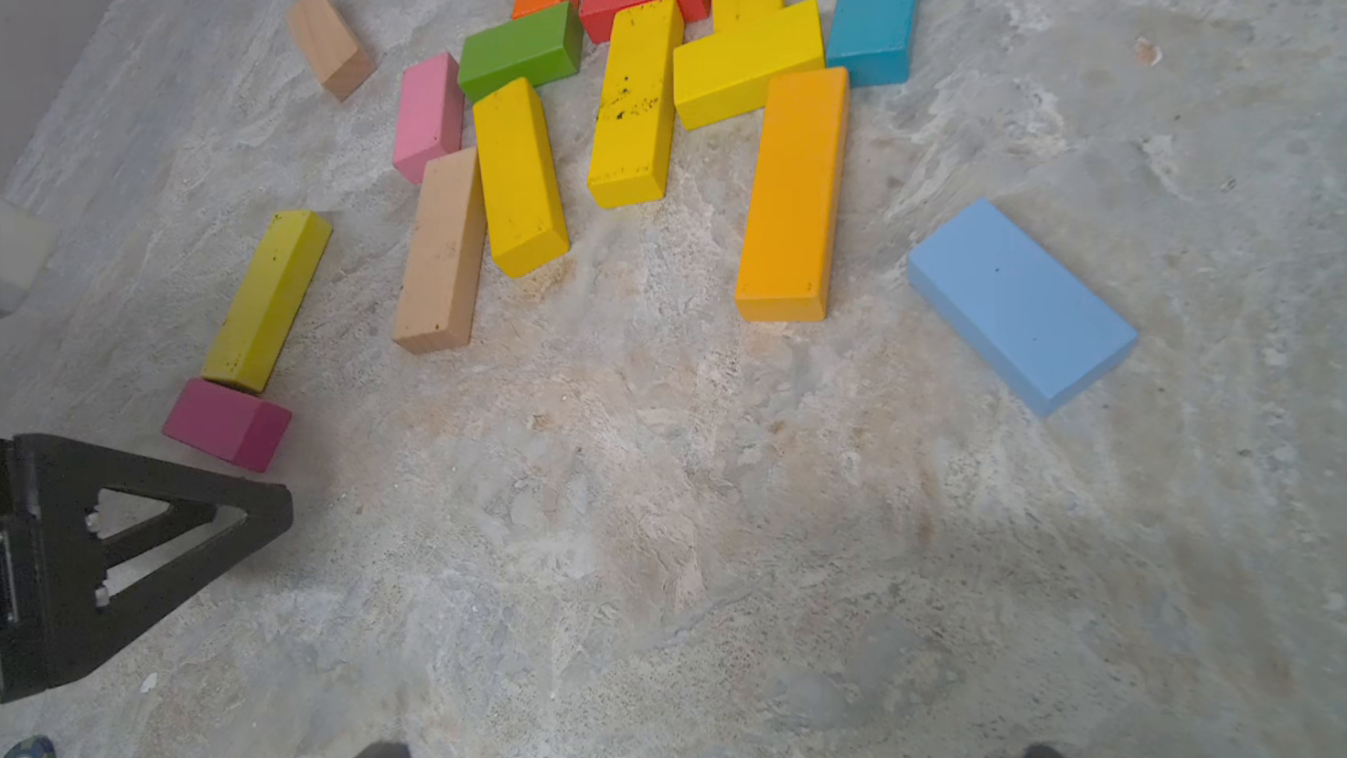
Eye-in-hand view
<question>What's the physical length of the light blue block?</question>
<answer>6.2 centimeters</answer>
<question>What is the distance between the camera and the light blue block?</question>
<answer>17.7 centimeters</answer>
